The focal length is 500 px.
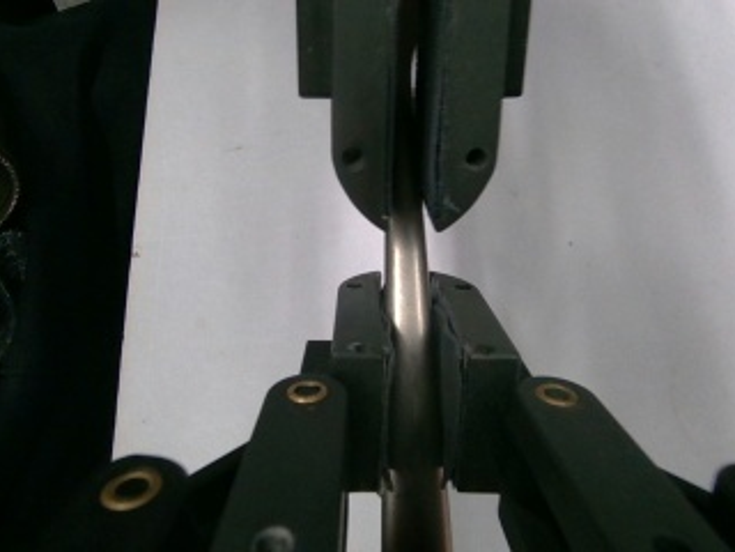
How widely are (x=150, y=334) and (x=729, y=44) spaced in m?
0.211

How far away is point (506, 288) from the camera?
0.475 feet

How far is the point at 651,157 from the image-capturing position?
0.520ft

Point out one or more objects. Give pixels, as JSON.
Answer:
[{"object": "handle", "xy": [407, 244]}]

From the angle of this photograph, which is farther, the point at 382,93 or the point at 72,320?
the point at 72,320

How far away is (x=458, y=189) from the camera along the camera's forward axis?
0.071 m

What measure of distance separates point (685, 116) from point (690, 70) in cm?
1.9

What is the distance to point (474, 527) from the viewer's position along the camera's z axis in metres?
0.120

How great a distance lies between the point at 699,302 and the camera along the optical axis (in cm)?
14.2

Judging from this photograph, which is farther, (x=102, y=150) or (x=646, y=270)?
(x=102, y=150)

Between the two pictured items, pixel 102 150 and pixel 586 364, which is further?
pixel 102 150

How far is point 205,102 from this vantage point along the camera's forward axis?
169 millimetres

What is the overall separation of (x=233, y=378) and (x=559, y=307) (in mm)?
94

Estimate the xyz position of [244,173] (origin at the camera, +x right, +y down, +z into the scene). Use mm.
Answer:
(-39, -33, 159)

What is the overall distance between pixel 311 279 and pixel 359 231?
21 millimetres

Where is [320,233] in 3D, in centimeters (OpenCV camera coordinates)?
(-1.4, -1.3, 15.2)

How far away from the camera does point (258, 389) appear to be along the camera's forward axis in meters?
0.136

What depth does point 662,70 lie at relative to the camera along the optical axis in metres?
0.169
